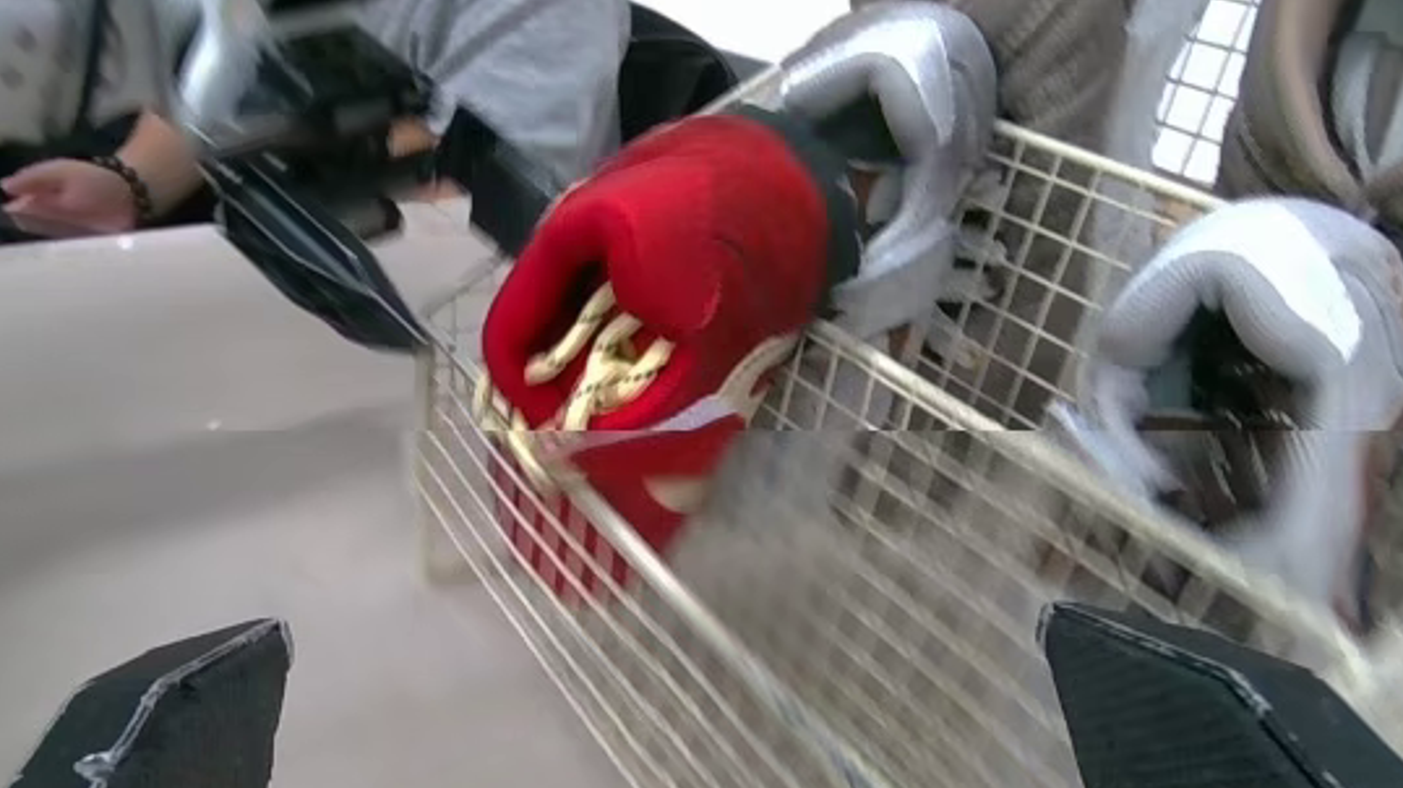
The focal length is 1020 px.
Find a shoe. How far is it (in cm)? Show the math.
Pixel: (1258, 343)
Opposite edges: (1200, 526), (1377, 234)
Span in pixels = sqrt((1377 - 1200)**2 + (526 - 234)**2) = 341 px
Real span ~ 6.2 cm
Depth = focal length * real span / span in pixels = 1020 * 6.2 / 341 = 18.5 cm
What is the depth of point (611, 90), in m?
0.84
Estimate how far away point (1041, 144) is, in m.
0.27
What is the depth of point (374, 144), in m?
0.30
